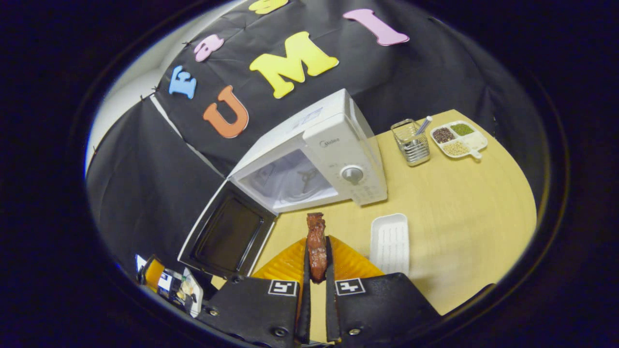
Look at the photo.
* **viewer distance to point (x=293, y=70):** 53.2 centimeters.
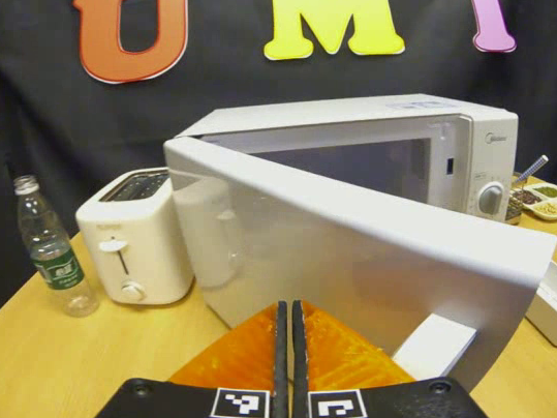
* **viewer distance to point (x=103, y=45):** 57.8 centimeters.
